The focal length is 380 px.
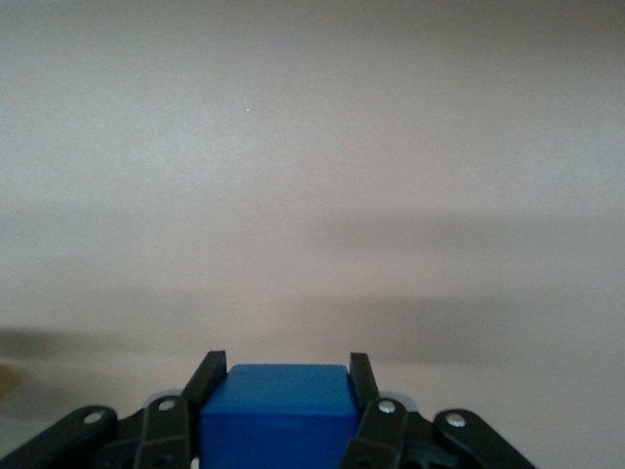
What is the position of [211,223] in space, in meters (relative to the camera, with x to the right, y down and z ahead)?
(-0.090, -0.011, 0.327)

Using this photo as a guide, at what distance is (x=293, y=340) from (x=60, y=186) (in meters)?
0.25

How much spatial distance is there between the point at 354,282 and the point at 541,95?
0.699 ft

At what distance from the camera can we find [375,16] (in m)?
0.29

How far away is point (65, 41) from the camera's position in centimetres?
30.9

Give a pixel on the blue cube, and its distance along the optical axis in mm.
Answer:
(277,409), 119 mm

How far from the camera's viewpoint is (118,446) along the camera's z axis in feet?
0.34

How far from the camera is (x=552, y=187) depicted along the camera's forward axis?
307mm

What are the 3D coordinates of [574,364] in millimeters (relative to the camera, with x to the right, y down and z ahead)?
(229, 114, 330)

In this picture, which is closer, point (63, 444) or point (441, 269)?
point (63, 444)

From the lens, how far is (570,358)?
0.33 m

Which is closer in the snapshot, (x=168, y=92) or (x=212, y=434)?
(x=212, y=434)

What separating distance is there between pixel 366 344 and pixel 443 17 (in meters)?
0.28

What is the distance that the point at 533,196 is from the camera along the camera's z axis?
30.9 centimetres

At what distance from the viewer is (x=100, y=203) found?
0.33 meters

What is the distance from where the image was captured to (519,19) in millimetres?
288

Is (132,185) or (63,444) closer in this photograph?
(63,444)

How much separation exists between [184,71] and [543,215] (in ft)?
1.05
